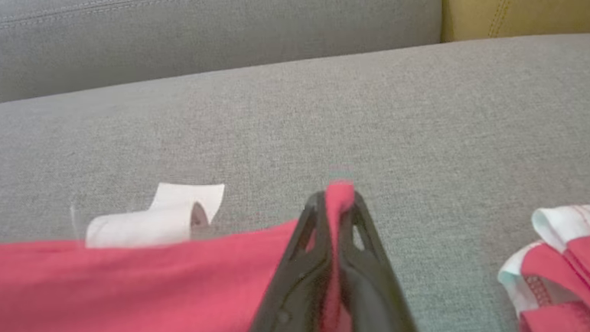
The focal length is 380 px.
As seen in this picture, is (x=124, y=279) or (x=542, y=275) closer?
(x=542, y=275)

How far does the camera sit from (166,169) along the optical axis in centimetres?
21.2

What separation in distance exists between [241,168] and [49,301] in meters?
0.10

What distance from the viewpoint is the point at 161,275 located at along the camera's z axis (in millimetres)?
151

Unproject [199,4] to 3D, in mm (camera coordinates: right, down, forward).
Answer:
(-96, -164, 392)

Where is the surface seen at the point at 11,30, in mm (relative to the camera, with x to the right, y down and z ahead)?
(-292, -139, 408)

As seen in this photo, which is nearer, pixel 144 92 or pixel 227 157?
pixel 227 157

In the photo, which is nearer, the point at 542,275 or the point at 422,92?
the point at 542,275

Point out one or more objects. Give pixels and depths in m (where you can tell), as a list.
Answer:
- white label [161, 219]
- garment [30, 317]: 0.152 m

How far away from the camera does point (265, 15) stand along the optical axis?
39.7 cm

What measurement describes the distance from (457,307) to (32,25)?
0.47 metres

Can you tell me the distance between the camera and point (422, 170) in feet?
0.63

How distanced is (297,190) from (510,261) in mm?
102

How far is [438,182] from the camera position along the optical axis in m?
0.19

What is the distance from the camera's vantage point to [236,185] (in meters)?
0.20

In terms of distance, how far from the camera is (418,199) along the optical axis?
0.595ft

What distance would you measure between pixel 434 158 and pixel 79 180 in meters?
0.19

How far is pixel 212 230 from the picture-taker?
181 millimetres
